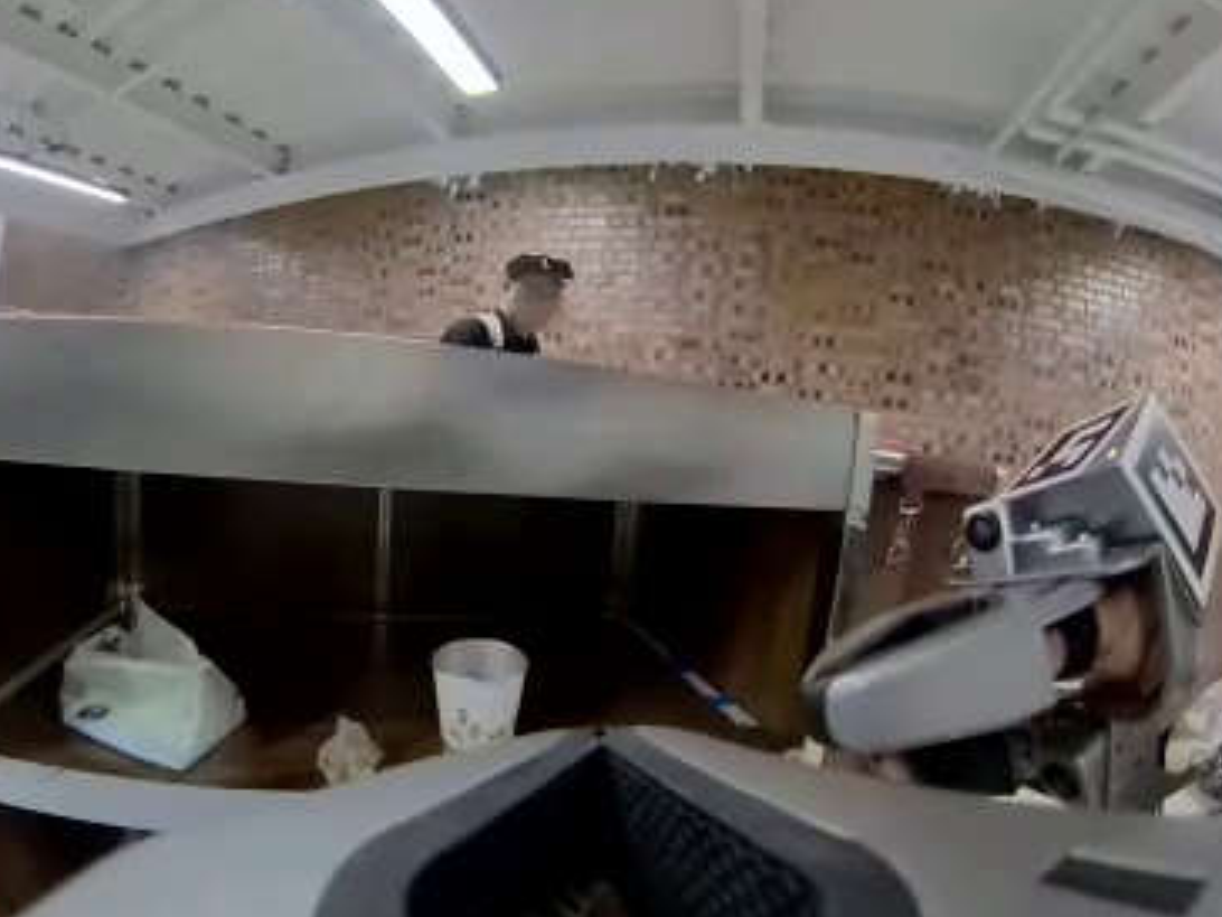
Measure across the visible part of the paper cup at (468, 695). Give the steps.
True size ≈ 6.3 cm
Edge pixels: (438, 695), (522, 695)
Size in the image = 522 - 438 = 84 px
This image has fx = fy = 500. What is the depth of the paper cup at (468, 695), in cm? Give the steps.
Depth = focal length * true size / size in the image = 500 * 6.3 / 84 = 37.5 cm
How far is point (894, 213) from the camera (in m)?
1.976
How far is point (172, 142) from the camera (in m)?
2.268
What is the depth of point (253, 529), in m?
0.604
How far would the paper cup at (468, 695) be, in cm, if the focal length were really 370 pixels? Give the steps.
Depth = focal length * true size / size in the image = 370 * 6.3 / 84 = 27.8 cm
